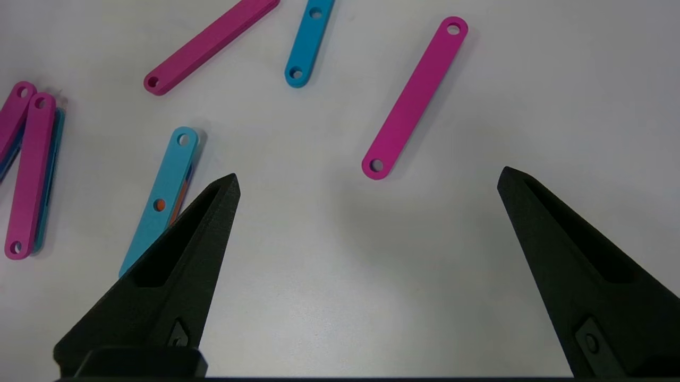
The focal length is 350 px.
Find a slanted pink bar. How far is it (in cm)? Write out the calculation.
Pixel: (24, 213)
Opposite edges: (17, 258), (45, 93)
Size in pixels = √((45 - 17)² + (258 - 93)²) = 167 px
Real size ≈ 12.8 cm
Distance = focal length × real size / size in pixels = 350 × 12.8 / 167 = 26.8 cm
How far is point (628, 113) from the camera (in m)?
0.232
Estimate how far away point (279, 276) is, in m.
0.239
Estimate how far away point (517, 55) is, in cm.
24.6
